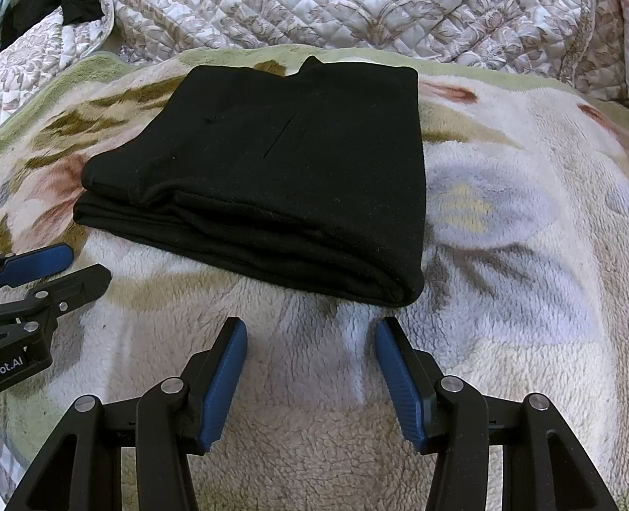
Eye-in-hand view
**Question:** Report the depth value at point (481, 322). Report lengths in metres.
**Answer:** 0.11 m

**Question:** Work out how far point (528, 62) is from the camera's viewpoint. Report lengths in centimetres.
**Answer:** 27 cm

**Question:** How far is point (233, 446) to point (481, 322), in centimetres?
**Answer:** 11 cm

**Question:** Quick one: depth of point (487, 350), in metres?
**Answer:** 0.11 m

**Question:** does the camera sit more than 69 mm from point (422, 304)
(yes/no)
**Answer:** yes

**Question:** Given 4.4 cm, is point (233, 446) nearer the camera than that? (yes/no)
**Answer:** no

